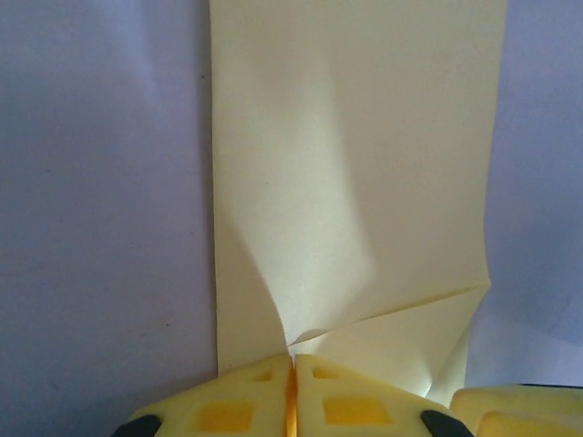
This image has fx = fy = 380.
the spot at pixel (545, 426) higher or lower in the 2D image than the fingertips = lower
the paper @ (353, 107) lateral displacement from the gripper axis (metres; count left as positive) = -0.015
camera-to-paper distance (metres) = 0.090
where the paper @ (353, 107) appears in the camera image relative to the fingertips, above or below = above
